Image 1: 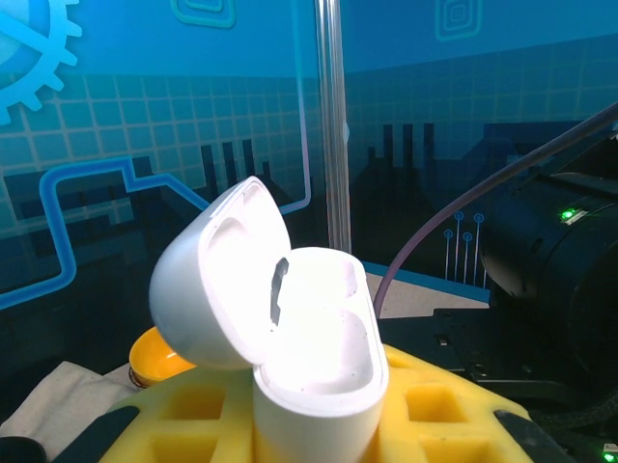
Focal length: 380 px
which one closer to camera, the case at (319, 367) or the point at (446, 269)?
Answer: the case at (319, 367)
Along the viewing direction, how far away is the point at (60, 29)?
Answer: 17.6 inches
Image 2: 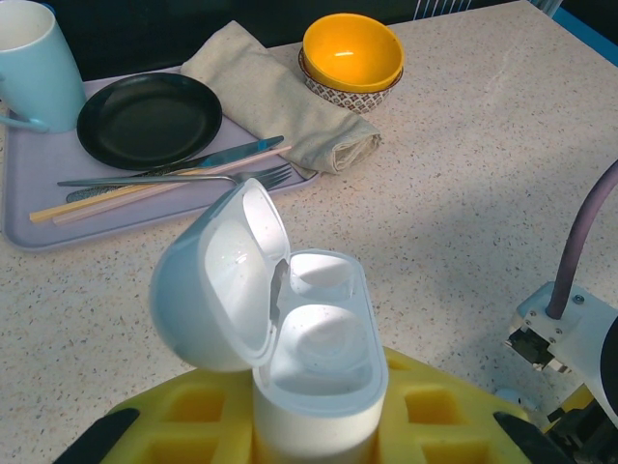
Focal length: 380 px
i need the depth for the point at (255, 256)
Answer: 3.0 inches
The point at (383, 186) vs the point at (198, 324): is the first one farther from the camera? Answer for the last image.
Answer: yes
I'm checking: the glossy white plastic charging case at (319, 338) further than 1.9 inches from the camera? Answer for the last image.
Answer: yes
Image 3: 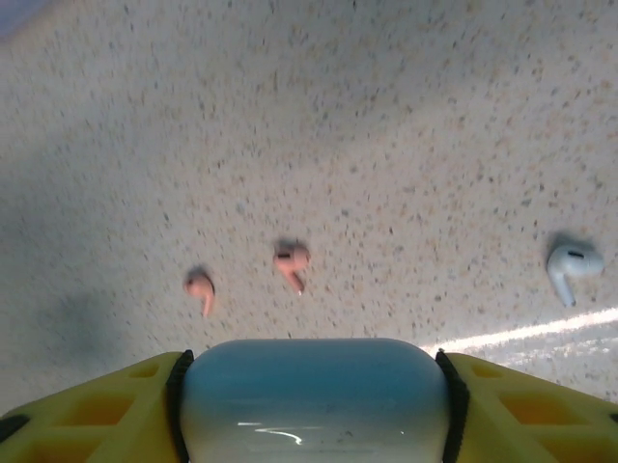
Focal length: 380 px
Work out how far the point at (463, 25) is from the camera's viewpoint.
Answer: 7.3 inches
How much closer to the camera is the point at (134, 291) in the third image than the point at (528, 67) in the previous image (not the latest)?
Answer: 9.5 inches
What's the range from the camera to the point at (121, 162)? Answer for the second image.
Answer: 14.6 inches
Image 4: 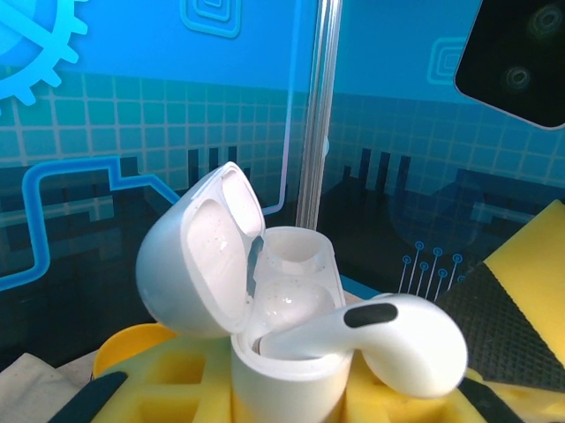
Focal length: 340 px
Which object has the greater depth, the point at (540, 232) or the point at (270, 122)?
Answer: the point at (270, 122)
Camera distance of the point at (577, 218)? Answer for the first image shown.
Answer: 4.7 inches
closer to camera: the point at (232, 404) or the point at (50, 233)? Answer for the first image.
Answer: the point at (232, 404)
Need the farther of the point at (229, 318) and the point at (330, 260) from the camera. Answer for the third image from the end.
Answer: the point at (330, 260)
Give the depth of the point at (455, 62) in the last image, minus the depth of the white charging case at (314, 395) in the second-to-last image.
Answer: 20.3 inches
